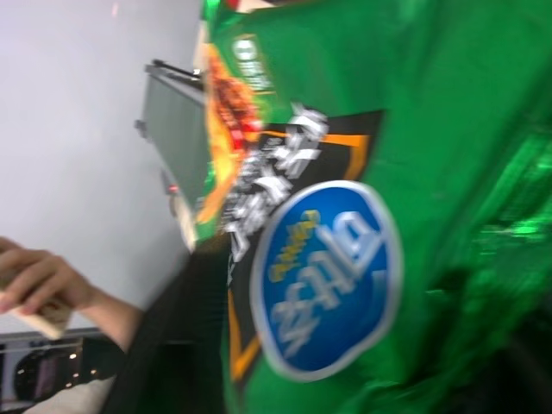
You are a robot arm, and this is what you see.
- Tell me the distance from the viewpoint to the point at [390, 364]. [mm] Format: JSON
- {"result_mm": 68}
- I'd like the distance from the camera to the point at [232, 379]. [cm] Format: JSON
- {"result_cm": 10.9}
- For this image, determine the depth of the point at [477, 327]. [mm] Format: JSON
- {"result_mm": 62}
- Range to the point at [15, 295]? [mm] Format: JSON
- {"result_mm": 343}
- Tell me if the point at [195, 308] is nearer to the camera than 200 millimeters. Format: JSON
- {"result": true}
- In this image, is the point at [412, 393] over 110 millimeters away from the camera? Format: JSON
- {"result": false}
